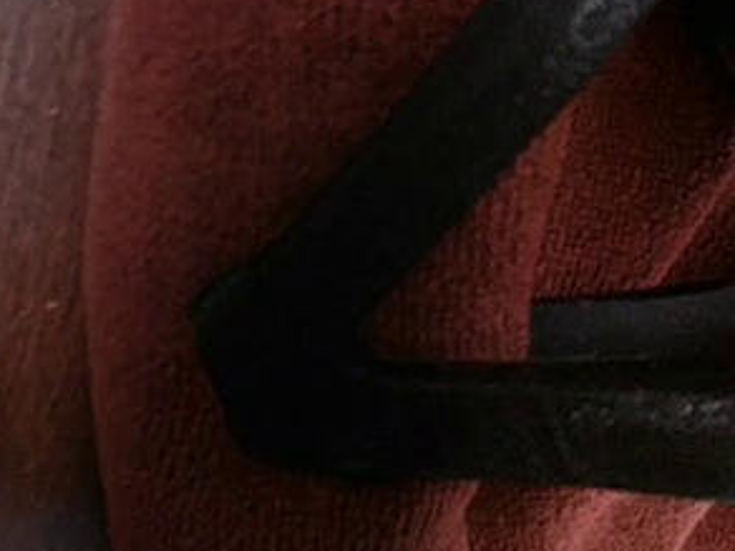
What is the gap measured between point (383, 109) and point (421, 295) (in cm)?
1.7

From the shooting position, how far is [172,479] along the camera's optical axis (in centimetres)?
8.6

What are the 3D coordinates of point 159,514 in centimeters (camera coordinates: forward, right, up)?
(8.8, -2.1, -2.6)

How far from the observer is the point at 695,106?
98 mm

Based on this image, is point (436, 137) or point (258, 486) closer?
point (436, 137)

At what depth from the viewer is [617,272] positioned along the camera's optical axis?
0.345 ft

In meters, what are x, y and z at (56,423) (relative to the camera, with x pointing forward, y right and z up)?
(0.102, -0.038, -0.020)

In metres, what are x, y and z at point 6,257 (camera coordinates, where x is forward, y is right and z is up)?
(0.093, -0.042, 0.001)

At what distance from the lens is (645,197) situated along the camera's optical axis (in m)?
0.102

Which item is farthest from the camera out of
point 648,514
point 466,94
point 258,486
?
point 648,514

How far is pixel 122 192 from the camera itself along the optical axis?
0.265ft

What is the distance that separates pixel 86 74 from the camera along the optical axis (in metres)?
0.090

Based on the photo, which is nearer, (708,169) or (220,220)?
(220,220)

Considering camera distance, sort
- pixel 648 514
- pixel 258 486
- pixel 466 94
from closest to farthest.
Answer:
pixel 466 94 < pixel 258 486 < pixel 648 514

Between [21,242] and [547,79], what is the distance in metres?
0.063

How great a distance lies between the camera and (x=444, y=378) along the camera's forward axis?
0.073 metres

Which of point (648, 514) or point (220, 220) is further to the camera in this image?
point (648, 514)

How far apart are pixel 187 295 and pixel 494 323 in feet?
0.095

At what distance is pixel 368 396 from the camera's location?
7.4 cm

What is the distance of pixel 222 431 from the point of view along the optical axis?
0.272 feet
